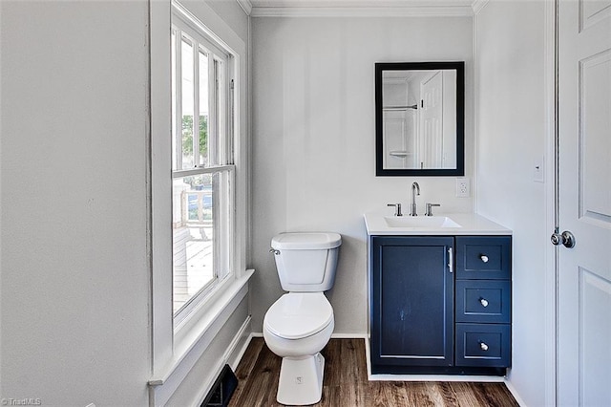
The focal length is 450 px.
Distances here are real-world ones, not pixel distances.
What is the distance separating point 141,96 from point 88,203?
0.47 m

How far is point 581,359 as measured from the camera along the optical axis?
1.64 metres

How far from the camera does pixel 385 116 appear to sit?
3023mm

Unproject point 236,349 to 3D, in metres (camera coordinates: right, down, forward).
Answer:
(-0.42, 0.89, 2.74)

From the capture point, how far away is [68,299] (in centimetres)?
109

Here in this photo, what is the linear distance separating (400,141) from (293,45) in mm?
981

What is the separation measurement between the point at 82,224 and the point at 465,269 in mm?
1937

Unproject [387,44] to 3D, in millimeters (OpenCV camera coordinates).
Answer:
(552, -1075, 3033)

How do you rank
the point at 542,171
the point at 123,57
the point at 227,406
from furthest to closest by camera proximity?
1. the point at 227,406
2. the point at 542,171
3. the point at 123,57

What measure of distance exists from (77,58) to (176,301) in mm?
1149

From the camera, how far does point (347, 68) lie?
3.05 metres

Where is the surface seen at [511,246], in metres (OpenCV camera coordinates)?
(1.09, 0.23, 2.37)

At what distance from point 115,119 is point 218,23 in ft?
3.91

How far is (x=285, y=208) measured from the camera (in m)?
3.12

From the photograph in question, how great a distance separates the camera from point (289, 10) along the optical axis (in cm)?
303

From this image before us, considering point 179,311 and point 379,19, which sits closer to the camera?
point 179,311

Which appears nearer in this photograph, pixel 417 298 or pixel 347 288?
pixel 417 298

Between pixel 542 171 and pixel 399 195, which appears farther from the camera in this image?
pixel 399 195

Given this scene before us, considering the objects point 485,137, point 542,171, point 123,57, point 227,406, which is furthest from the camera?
point 485,137

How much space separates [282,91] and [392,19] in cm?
88

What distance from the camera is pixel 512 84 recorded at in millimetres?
2328

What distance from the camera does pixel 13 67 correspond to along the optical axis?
912 millimetres

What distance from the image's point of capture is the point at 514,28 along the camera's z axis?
2.28 meters
